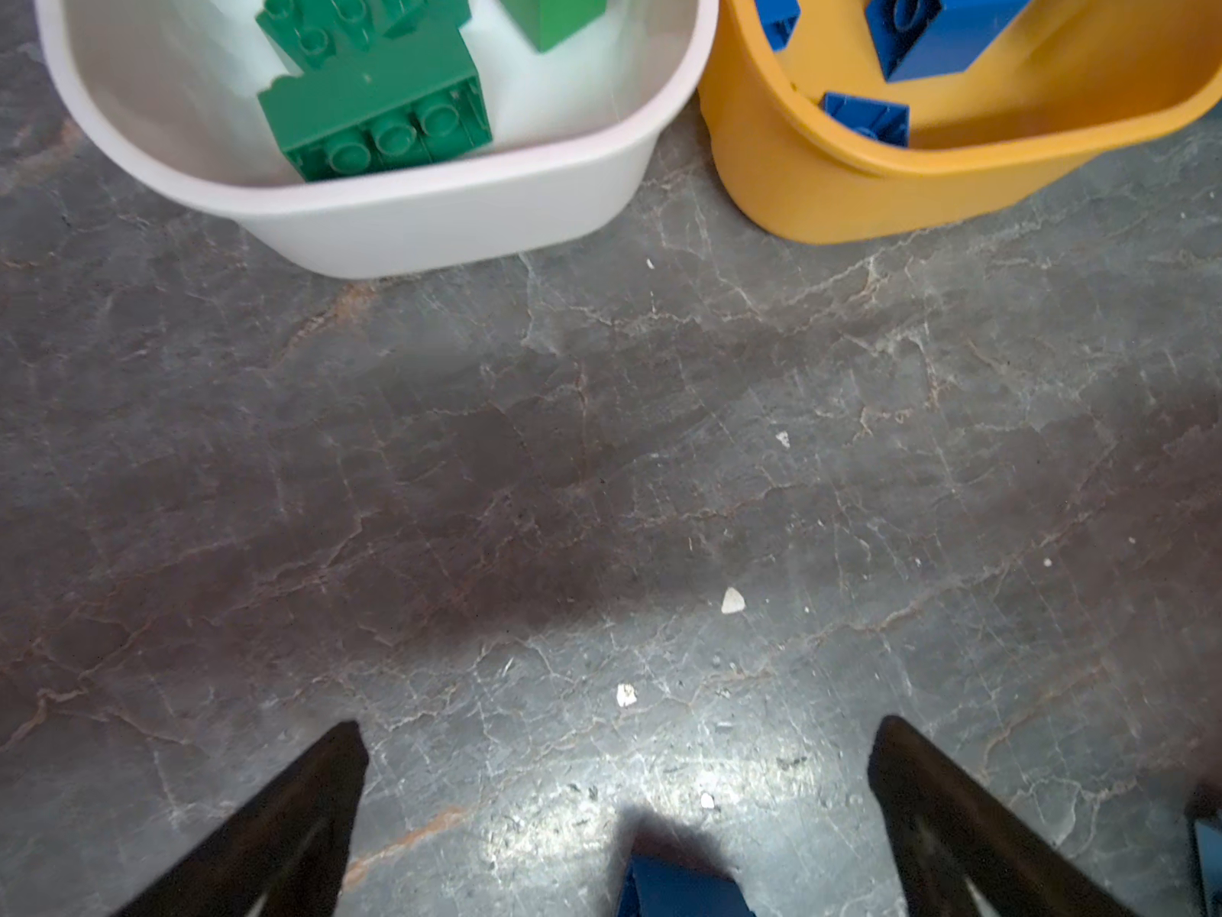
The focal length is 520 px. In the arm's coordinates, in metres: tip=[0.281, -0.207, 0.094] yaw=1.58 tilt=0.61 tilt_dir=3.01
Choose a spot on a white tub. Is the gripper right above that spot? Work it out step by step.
White tub: at (162, 71)
Going straight down, the gripper lands at: (589, 649)
Offset right in the picture ~ -0.123 m
Offset up in the picture ~ 0.158 m
Picture right, in the arm's axes = (cos(yaw), sin(yaw)) = (cos(1.58), sin(1.58)) = (-0.009, 1.000)
Picture up, in the arm's axes = (-sin(yaw), cos(yaw)) = (-1.000, -0.009)
Move = offset right * picture right + offset up * picture up = -0.123 * (-0.009, 1.000) + 0.158 * (-1.000, -0.009) = (-0.157, -0.124) m
New position = tip + move = (0.281, -0.207) + (-0.157, -0.124) = (0.124, -0.331) m
Distance to move = sqrt((-0.157)**2 + (-0.124)**2) = 0.200 m
Lined up (within 0.02 m)? 0.200 >= 0.02, so no
